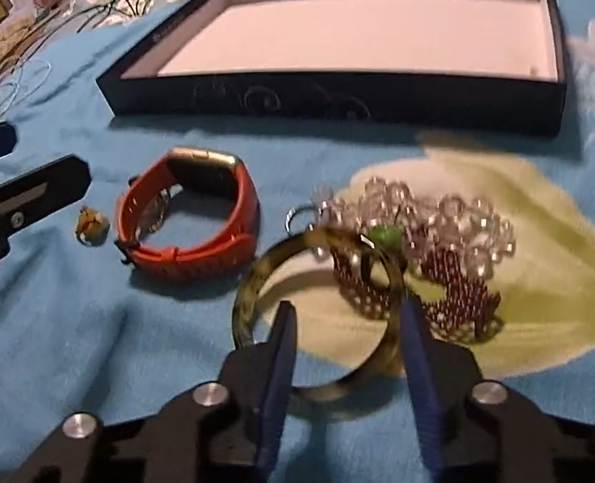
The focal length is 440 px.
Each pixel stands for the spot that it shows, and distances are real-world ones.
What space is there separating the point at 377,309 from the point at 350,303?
0.41 inches

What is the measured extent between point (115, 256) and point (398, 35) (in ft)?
0.739

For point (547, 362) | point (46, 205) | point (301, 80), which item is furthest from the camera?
point (301, 80)

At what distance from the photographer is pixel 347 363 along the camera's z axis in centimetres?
14.1

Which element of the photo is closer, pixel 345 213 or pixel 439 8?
pixel 345 213

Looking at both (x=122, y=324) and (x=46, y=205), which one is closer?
(x=46, y=205)

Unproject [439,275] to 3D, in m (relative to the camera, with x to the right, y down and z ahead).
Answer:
(0.051, 0.013, 0.151)

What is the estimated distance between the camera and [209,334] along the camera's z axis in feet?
0.534

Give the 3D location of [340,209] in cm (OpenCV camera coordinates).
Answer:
(1.8, -1.4, 18.5)

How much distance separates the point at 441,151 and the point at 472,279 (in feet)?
0.233

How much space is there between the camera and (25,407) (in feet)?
0.527

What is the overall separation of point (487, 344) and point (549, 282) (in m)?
0.034

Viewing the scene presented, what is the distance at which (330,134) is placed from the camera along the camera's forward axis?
0.714 ft

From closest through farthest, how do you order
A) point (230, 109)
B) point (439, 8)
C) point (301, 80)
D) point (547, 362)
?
1. point (547, 362)
2. point (301, 80)
3. point (230, 109)
4. point (439, 8)

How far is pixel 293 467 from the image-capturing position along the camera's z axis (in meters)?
0.123

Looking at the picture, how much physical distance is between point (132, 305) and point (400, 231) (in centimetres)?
11.8

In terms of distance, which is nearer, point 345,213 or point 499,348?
point 499,348

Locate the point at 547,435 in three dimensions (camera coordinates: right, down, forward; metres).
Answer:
(0.042, 0.035, 0.062)

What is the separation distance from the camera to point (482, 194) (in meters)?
0.167

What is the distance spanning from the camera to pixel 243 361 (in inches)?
3.79

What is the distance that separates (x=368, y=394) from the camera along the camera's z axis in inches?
5.20

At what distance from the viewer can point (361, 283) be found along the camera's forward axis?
0.515ft

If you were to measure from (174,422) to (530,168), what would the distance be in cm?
17.0
